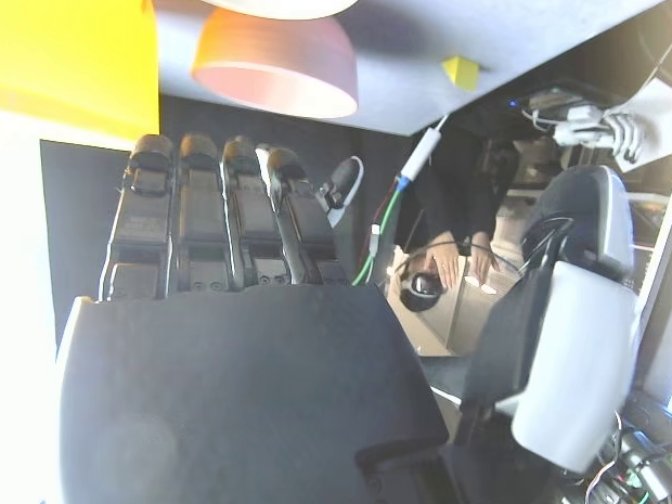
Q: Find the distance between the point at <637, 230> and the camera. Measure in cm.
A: 203.4
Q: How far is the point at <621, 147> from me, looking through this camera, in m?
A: 0.987
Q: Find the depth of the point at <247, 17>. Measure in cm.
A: 26.3
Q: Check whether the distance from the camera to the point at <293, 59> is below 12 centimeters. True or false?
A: false
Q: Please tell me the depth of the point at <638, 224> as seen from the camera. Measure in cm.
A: 197.2
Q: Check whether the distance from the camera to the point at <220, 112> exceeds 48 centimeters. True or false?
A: true
